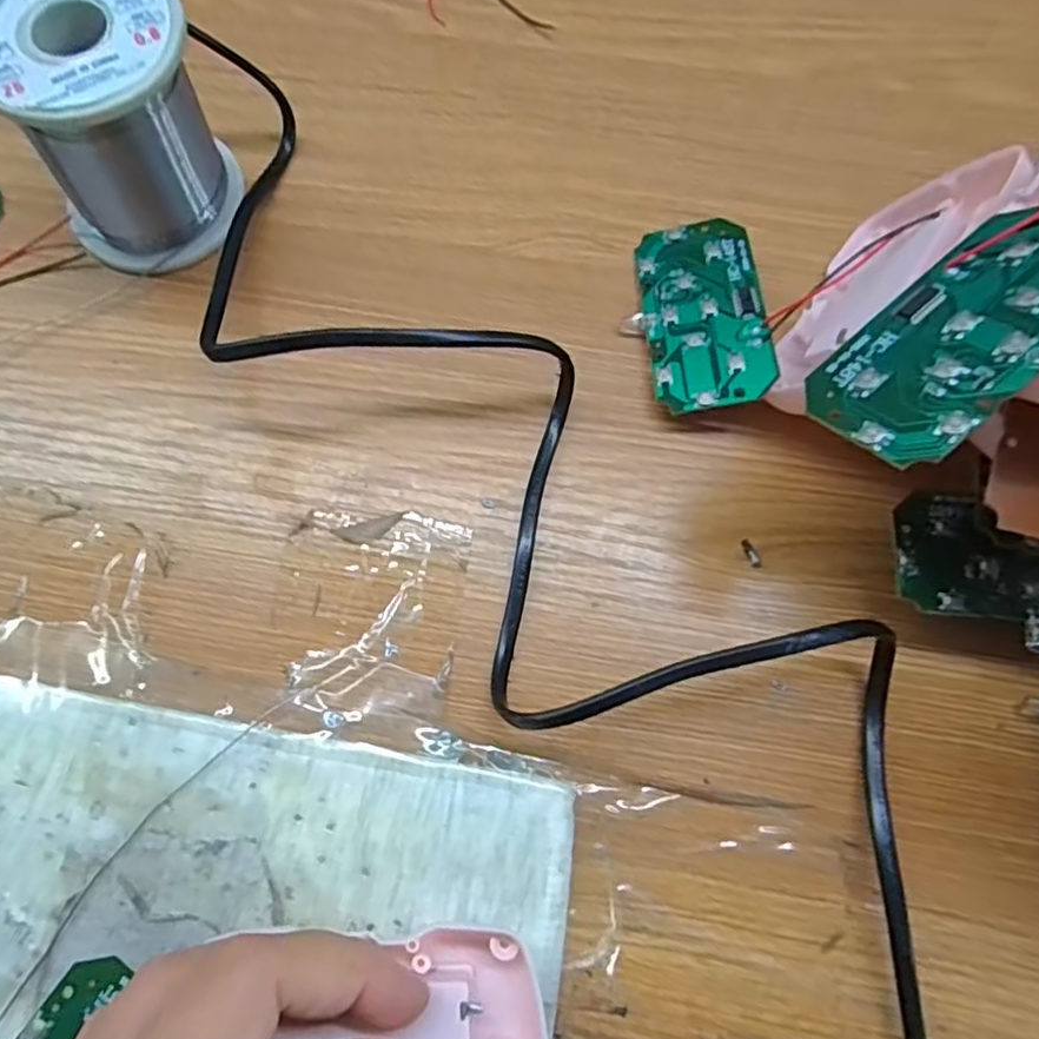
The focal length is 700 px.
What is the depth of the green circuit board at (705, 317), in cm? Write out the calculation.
Endpoints: (684, 225), (723, 408)
Actual size ~ 6.3 cm
Size in the image = sqrt((723 - 684)**2 + (408 - 225)**2) = 187 px
Distance = focal length * actual size / size in the image = 700 * 6.3 / 187 = 23.6 cm
